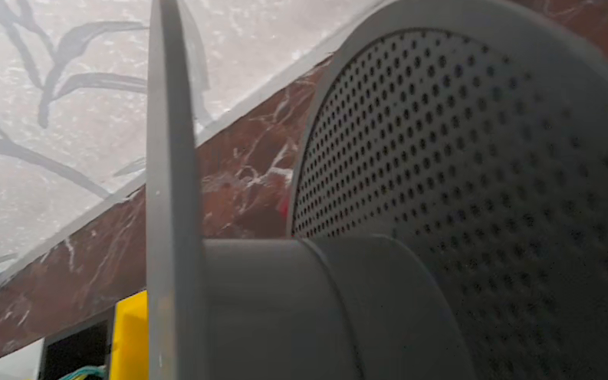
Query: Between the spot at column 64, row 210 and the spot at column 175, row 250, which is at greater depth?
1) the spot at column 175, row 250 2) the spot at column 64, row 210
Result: 2) the spot at column 64, row 210
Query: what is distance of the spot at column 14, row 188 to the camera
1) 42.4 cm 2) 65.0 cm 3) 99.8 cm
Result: 2) 65.0 cm
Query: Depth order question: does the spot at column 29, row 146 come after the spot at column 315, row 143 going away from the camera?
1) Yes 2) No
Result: 1) Yes
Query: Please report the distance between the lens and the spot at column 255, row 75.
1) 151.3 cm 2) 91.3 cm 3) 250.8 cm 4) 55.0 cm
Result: 4) 55.0 cm
